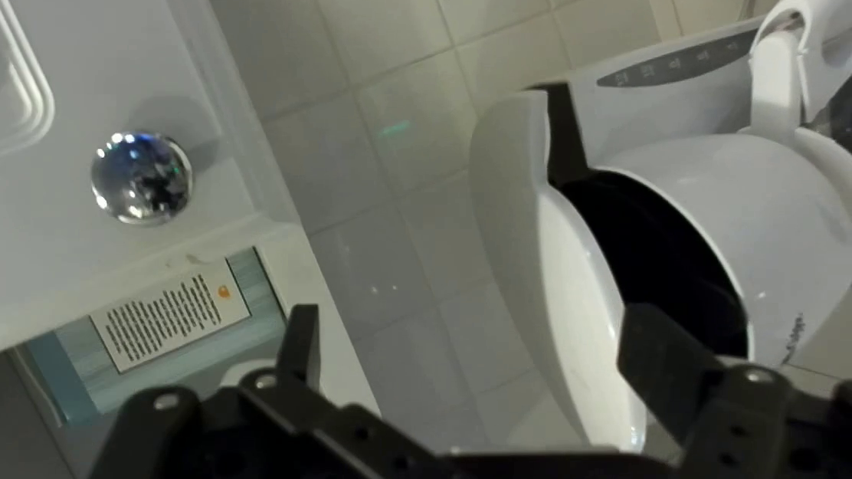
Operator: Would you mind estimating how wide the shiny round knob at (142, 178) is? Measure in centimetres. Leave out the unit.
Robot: 3.1
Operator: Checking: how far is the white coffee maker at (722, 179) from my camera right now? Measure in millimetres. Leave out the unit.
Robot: 261
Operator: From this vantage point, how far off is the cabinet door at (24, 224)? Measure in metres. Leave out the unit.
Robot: 0.187
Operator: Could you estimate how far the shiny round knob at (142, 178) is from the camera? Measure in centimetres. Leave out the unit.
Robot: 18.0
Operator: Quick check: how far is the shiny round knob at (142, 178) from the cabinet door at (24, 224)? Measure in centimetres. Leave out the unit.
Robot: 4.4
